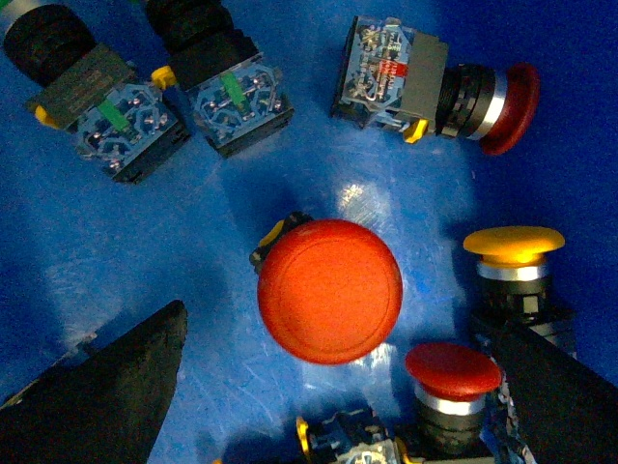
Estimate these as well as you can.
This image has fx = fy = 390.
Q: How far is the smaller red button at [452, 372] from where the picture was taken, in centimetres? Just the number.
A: 15.2
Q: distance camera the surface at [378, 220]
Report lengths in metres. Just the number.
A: 0.178
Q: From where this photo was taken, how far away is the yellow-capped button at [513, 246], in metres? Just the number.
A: 0.152
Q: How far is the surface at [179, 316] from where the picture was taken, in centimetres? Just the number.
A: 9.2
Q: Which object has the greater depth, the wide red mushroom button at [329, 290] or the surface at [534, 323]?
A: surface at [534, 323]
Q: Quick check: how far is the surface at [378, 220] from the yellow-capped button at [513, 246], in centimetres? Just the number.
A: 5.7
